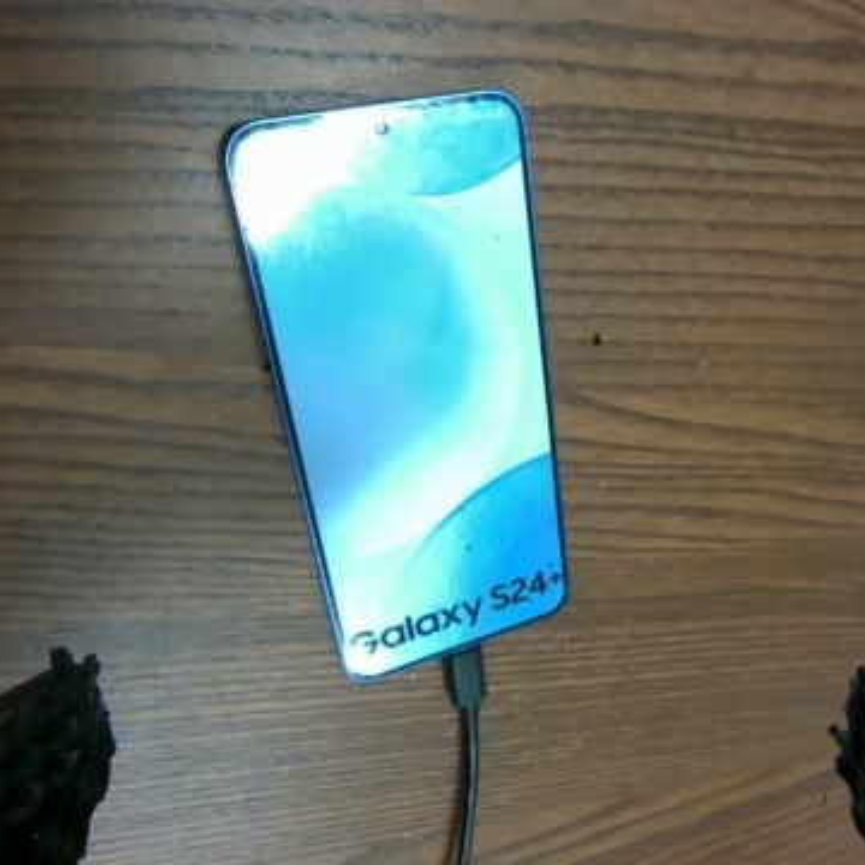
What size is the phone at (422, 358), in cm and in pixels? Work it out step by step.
Actual size ≈ 15.6 cm
Endpoints: (366, 107), (484, 637)
Apparent size = √((484 - 366)² + (637 - 107)²) = 543 px
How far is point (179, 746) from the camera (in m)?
0.226
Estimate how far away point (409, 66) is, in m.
0.193
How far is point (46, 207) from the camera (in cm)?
17.2
